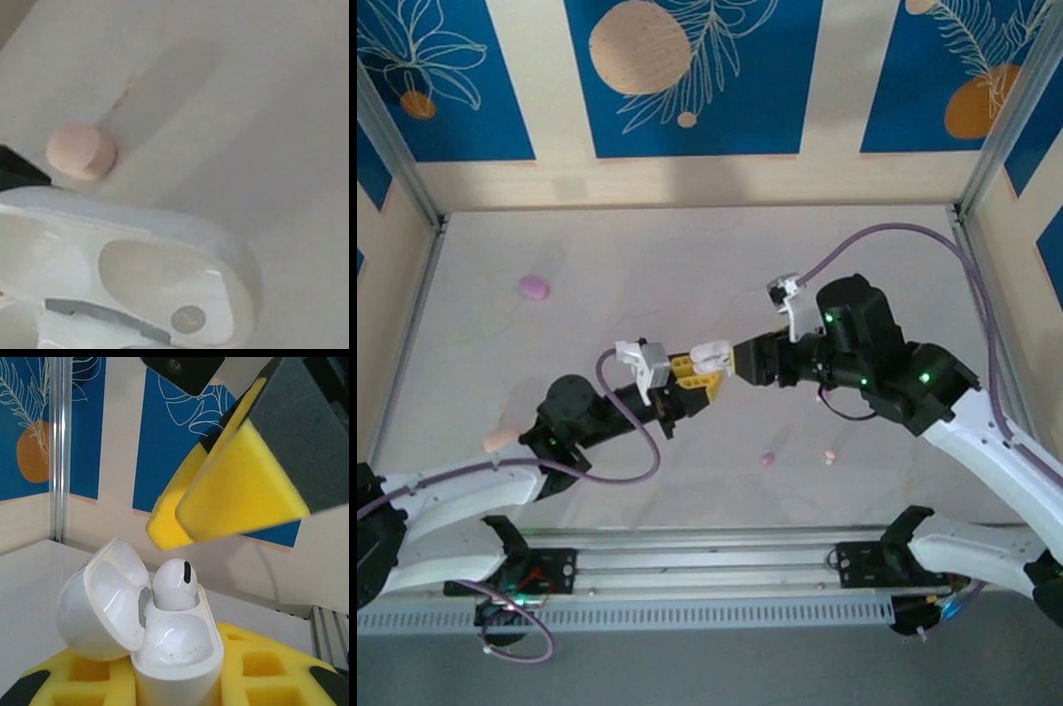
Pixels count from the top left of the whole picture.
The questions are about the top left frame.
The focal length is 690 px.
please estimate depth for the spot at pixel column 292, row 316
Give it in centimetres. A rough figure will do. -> I'd say 42 centimetres.
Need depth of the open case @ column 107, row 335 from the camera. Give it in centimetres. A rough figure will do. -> The depth is 12 centimetres.
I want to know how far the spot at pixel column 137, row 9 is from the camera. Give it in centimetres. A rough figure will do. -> About 62 centimetres from the camera.
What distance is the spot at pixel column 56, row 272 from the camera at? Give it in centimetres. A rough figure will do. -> That's 13 centimetres.
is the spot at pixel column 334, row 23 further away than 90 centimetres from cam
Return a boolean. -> False
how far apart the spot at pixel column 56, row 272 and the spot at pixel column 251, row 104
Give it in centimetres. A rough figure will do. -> They're about 39 centimetres apart.
